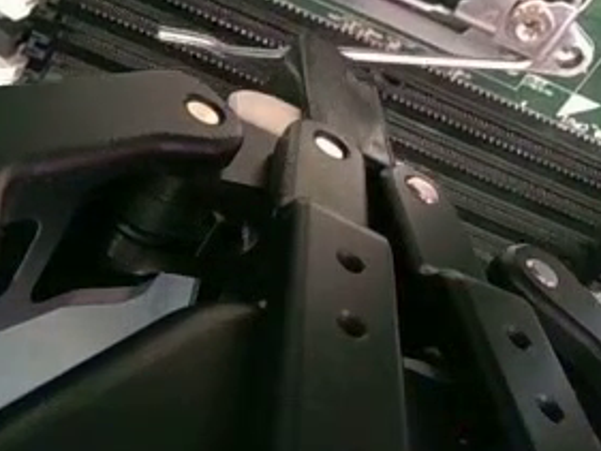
Q1. Depth reading at point (565, 37)?
A1. Around 16.8 cm.

Q2. Point (578, 45) is how far from the camera?
A2. Around 17.0 cm.

Q3. How far does point (578, 45) sit from point (283, 296)?
A3. Around 11.1 cm.

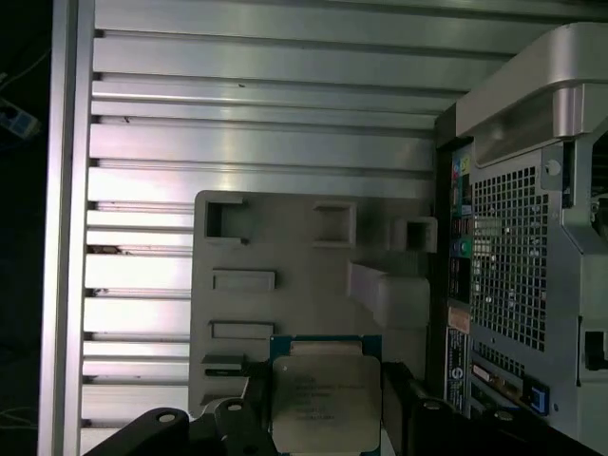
Q4. Depth reading at point (202, 242)?
A4. Around 34.0 cm.

Q5. The cpu located at (326, 399) is how far from the camera?
A5. Around 14.1 cm.

Q6. How far does point (202, 242) sit from the cpu located at (326, 399)?
A6. Around 22.8 cm.

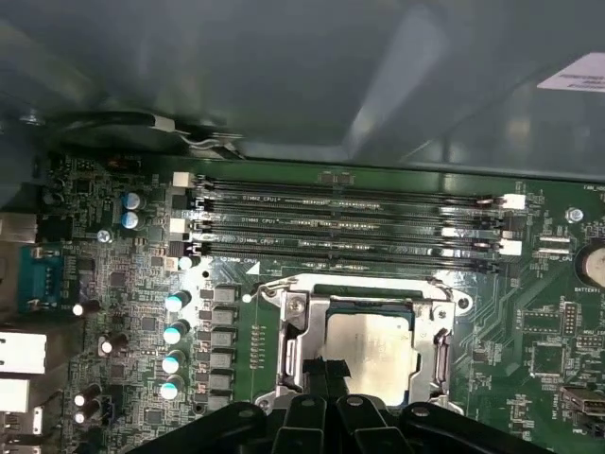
Q7. Depth reading at point (194, 172)?
A7. Around 18.4 cm.

Q8. The cpu located at (374, 345) is how far from the camera?
A8. Around 17.8 cm.

Q9. How far does the cpu located at (374, 345) sit from point (288, 139)?
A9. Around 10.4 cm.

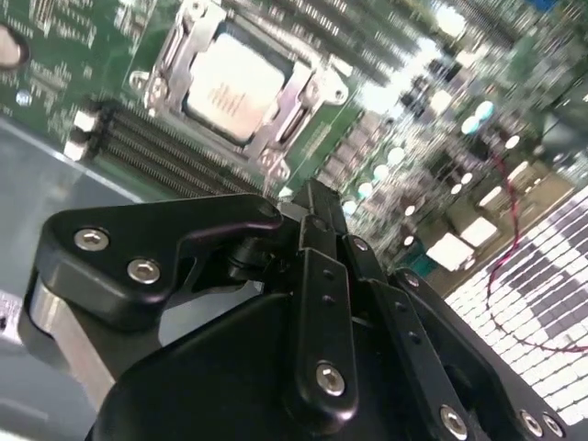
Q10. Depth reading at point (559, 231)?
A10. Around 23.1 cm.

Q11. The cpu located at (228, 89) is how far from the camera?
A11. Around 19.2 cm.

Q12. How far does point (408, 345) sit from the cpu located at (228, 89)?
A12. Around 16.0 cm.

